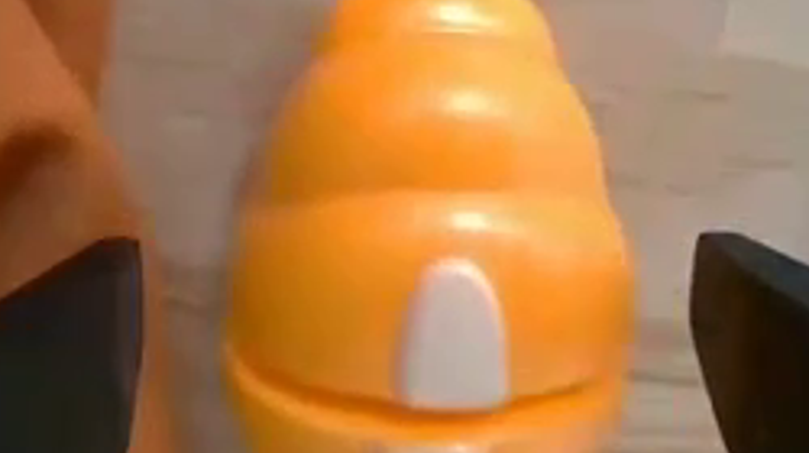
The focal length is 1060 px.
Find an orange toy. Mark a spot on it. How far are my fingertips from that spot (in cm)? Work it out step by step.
Where the fingertips would meet: pixel (435, 276), depth ≈ 10.9 cm
Orange toy: pixel (428, 328), depth ≈ 9.5 cm
Forward = object depth - fingertip depth = 9.5 - 10.9 = -1.4 cm
Right of the fingertips ≈ -0.2 cm
Down from the fingertips ≈ 0.2 cm
Straight-line distance = √(forward² + right² + down²) = √((-1.4)² + (-0.2)² + 0.2²) = 1.4 cm
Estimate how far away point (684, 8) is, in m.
0.121
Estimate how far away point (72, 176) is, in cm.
11.5
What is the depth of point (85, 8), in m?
0.116
